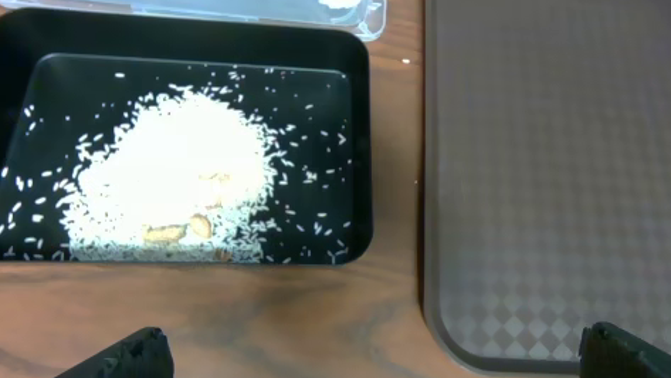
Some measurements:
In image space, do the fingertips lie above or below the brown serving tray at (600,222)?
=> below
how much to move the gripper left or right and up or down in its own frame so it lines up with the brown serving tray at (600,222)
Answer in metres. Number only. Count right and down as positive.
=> [0.186, 0.118]
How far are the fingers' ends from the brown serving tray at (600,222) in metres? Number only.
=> 0.336
